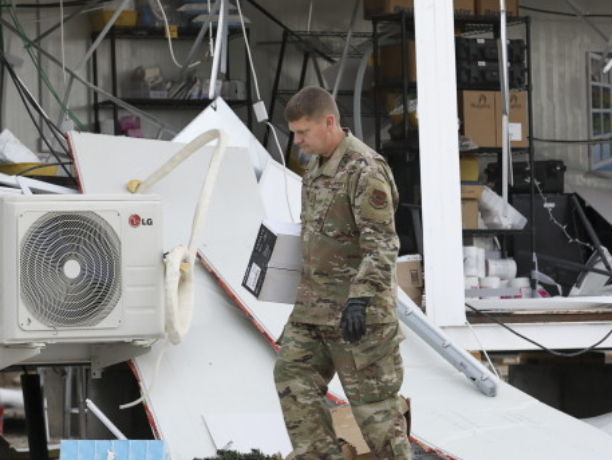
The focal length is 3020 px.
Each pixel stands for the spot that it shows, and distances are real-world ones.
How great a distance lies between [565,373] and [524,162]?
2.03 m

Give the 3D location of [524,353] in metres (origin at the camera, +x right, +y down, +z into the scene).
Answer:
(1.54, 0.87, 21.25)

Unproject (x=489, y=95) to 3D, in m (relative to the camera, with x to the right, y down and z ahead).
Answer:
(1.38, -1.01, 22.75)

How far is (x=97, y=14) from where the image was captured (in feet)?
78.2

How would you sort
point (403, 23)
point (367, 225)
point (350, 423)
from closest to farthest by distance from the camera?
point (367, 225) < point (350, 423) < point (403, 23)

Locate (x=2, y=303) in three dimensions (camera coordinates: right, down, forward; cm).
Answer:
(-141, 34, 1400)

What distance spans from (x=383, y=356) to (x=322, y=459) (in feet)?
1.80

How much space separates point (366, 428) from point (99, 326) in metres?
3.42

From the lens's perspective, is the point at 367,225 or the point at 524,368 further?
the point at 524,368

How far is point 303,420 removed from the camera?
11.2m

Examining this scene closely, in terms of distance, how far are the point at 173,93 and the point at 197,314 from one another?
8189 mm

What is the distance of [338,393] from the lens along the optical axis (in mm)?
15153

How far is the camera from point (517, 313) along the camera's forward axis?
1777 cm

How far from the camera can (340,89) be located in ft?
79.9

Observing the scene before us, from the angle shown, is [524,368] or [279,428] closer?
[279,428]

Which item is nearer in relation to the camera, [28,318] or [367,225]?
[367,225]

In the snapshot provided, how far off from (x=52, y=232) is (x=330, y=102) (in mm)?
3121

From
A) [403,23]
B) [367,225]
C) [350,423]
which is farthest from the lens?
[403,23]

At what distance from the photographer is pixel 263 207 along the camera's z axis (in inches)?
659

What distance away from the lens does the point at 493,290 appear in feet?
68.2

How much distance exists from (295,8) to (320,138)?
1424cm

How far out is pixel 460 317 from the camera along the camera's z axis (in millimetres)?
17021

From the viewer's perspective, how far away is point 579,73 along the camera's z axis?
89.1 feet
